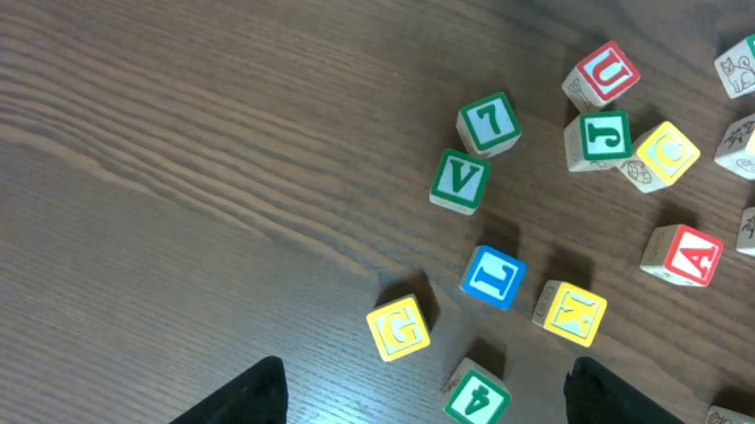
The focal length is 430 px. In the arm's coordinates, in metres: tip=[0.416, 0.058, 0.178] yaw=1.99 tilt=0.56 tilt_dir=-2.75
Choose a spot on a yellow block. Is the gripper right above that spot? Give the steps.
Yellow block: pixel (395, 320)
Going straight down, the gripper lands at: (415, 317)
Gap right in the picture: about -0.012 m
Gap up in the picture: about -0.002 m
Picture right, in the arm's axes = (cos(yaw), sin(yaw)) = (cos(1.99), sin(1.99)) = (-0.407, 0.913)
Picture up, in the arm's axes = (-sin(yaw), cos(yaw)) = (-0.913, -0.407)
Move = gap right * picture right + gap up * picture up = -0.012 * (-0.407, 0.913) + (-0.002) * (-0.913, -0.407) = (0.007, -0.010) m
Goal = tip + move = (0.416, 0.058) + (0.007, -0.010) = (0.423, 0.048) m
Distance to move = sqrt(0.007^2 + (-0.010)^2) = 0.012 m
Lined up (within 0.02 m)? 0.012 < 0.02, so yes
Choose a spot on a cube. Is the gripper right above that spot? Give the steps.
Cube: pixel (602, 78)
Going straight down, the gripper lands at: (415, 317)
Gap right in the picture: about 0.113 m
Gap up in the picture: about 0.146 m
Picture right, in the arm's axes = (cos(yaw), sin(yaw)) = (cos(1.99), sin(1.99)) = (-0.407, 0.913)
Picture up, in the arm's axes = (-sin(yaw), cos(yaw)) = (-0.913, -0.407)
Move = gap right * picture right + gap up * picture up = 0.113 * (-0.407, 0.913) + 0.146 * (-0.913, -0.407) = (-0.179, 0.044) m
Goal = tip + move = (0.416, 0.058) + (-0.179, 0.044) = (0.237, 0.102) m
Distance to move = sqrt((-0.179)^2 + 0.044^2) = 0.184 m
Lined up (within 0.02 m)? 0.184 >= 0.02, so no
